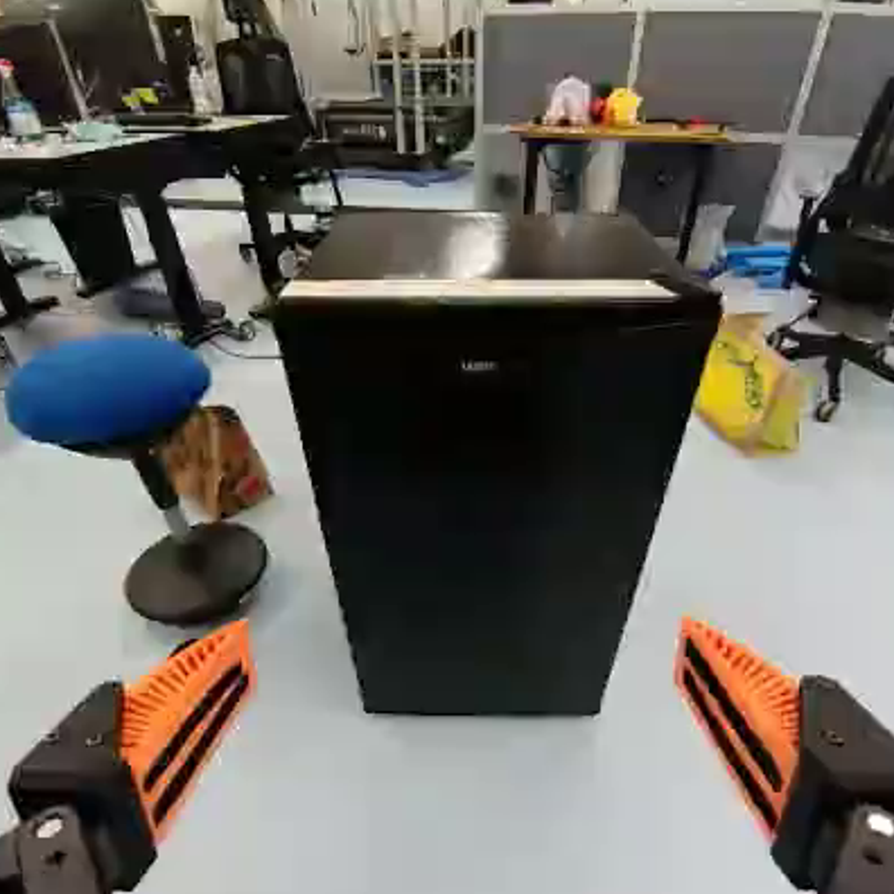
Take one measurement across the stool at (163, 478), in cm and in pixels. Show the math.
True size ≈ 58.3 cm
Endpoints: (74, 341), (242, 600)
Size in the image = √((242 - 74)² + (600 - 341)²) = 309 px
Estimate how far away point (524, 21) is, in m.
2.689
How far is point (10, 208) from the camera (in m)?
4.500
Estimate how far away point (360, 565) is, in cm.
77.0
